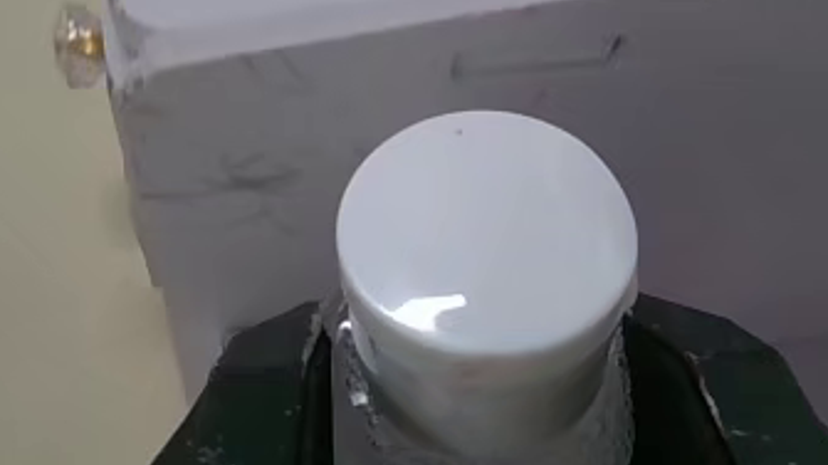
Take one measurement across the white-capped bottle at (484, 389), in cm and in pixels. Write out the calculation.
Real size ~ 2.4 cm
Edge pixels: (342, 389), (626, 389)
Size in pixels = 626 - 342 = 284 px
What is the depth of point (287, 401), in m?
0.073
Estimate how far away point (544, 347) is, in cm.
6.5
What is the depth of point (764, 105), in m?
0.124
